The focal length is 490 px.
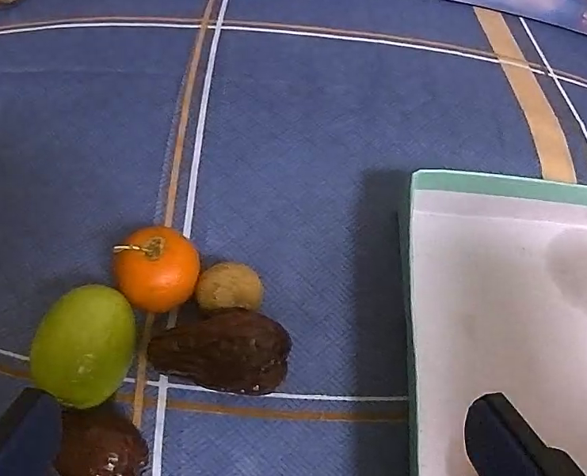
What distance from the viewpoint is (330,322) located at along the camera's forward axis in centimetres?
20.7

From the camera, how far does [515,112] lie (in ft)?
0.90

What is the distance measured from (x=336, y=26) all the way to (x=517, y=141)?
0.458 ft

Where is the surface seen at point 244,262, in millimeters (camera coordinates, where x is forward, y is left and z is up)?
(215, 22, -11)

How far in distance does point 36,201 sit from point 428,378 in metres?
0.20

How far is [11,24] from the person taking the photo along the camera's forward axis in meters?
0.29

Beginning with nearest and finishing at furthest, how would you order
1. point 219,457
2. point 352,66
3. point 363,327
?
point 219,457
point 363,327
point 352,66

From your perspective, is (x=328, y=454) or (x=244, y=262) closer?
(x=328, y=454)

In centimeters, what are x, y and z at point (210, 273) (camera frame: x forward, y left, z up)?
(19.4, 3.3, -1.4)

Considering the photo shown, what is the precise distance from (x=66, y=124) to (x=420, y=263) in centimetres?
20.2

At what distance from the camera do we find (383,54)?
292 mm

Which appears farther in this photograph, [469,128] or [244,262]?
[469,128]

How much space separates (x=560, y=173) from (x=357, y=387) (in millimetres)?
174

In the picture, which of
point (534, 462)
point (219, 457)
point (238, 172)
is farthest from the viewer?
point (238, 172)

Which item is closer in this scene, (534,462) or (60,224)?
(534,462)

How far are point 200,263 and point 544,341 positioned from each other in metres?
0.17

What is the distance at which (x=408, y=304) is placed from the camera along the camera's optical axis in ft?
0.62

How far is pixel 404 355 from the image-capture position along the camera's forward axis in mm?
203

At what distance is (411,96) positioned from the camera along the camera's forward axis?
0.897 feet

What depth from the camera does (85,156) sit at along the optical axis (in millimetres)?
235

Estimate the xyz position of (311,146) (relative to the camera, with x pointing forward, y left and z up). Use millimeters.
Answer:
(249, -10, 47)

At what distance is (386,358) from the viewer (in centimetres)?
20.1

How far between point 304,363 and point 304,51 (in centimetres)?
19.1
